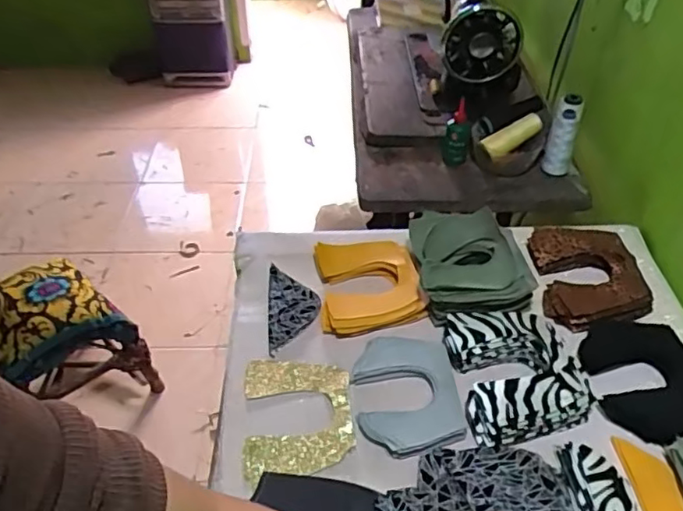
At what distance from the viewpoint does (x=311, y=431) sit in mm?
678

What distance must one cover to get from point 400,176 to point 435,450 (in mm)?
537

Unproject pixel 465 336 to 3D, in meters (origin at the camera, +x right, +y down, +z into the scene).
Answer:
(0.149, 0.097, 0.720)

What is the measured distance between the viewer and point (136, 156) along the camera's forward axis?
7.884 ft

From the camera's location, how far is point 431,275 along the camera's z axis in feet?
2.53

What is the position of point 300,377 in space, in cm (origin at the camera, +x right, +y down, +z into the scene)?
(-4.9, 14.7, 72.9)

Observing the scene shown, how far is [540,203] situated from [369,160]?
1.009 feet

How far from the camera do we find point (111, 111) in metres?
2.62

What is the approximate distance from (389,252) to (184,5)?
80.51 inches

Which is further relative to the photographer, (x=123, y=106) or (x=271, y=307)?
(x=123, y=106)

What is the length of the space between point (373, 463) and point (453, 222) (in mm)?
353

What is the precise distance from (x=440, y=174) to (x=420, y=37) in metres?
0.48

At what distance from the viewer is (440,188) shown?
1046 millimetres

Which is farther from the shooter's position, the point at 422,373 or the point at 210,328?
the point at 210,328

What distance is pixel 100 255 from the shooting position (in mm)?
1898

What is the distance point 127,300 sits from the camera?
5.756 feet

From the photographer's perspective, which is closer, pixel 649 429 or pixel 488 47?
pixel 649 429

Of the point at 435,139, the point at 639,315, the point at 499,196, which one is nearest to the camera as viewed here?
the point at 639,315

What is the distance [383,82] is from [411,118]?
0.14 meters

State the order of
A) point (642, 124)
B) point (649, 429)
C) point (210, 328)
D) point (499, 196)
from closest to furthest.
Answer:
point (649, 429) < point (642, 124) < point (499, 196) < point (210, 328)

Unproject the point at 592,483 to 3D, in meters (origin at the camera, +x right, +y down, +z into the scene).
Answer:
(0.252, 0.229, 0.605)

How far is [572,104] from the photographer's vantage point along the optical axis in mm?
992

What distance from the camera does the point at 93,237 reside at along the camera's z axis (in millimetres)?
2016
